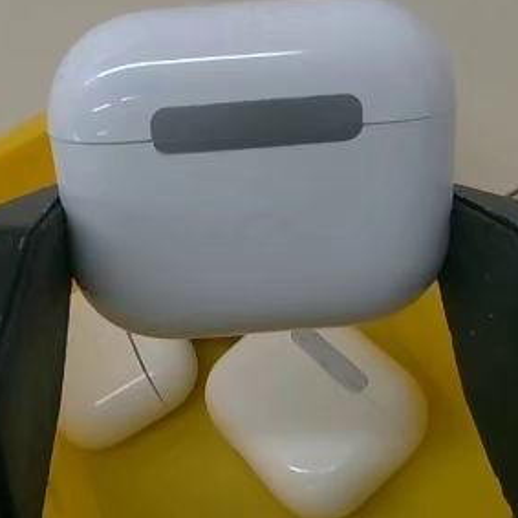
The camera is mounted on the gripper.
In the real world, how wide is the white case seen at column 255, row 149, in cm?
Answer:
4.7 centimeters
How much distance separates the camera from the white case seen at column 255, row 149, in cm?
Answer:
8.5 centimeters
